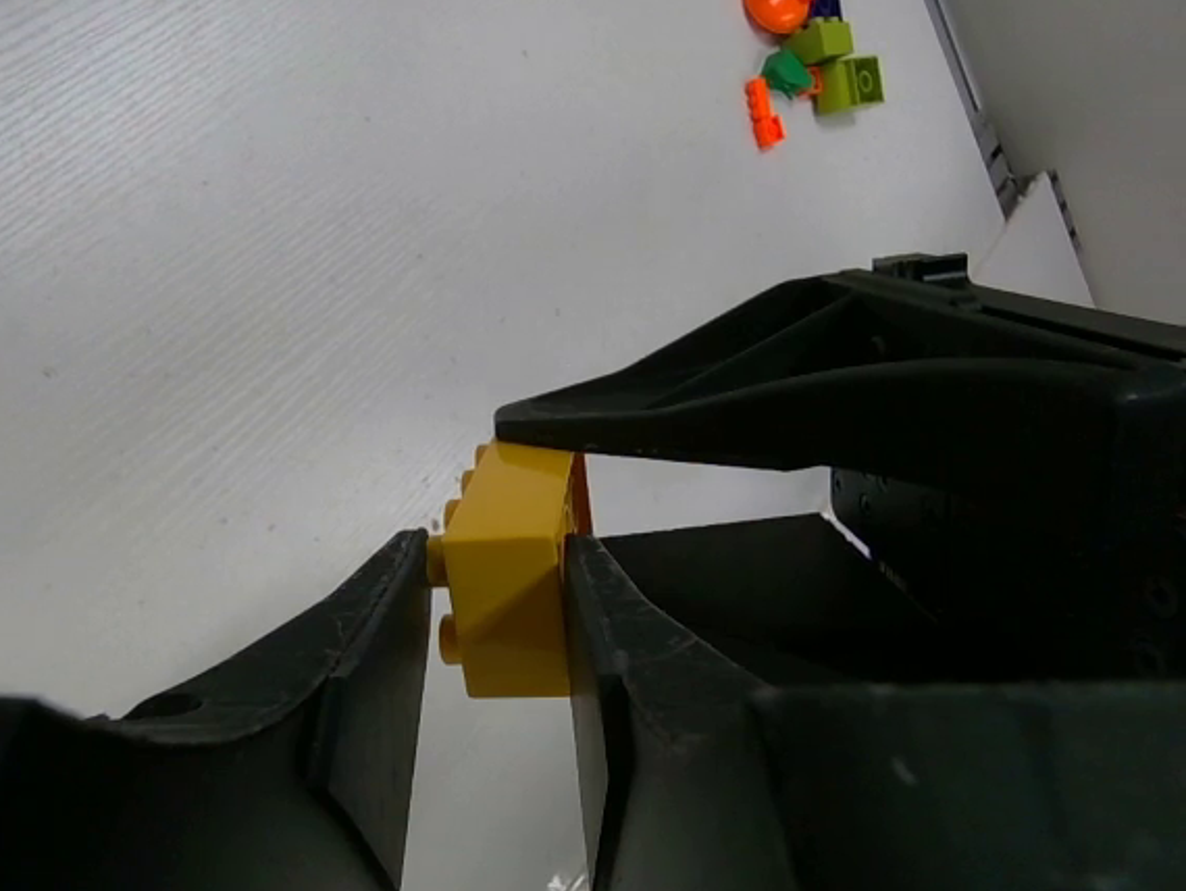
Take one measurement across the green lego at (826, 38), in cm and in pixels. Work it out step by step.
Physical span ≈ 3.6 cm
Endpoints: (793, 50), (849, 31)
Span in the image = √((849 − 793)² + (50 − 31)²) = 59 px
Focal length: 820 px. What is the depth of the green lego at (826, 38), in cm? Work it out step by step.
Depth = focal length × physical span / span in the image = 820 × 3.6 / 59 = 50.0 cm
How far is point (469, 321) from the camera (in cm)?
39.5
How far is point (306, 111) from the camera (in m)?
0.346
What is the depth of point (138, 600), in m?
0.315
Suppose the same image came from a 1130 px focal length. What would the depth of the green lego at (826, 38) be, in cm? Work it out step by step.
Depth = focal length × physical span / span in the image = 1130 × 3.6 / 59 = 68.9 cm
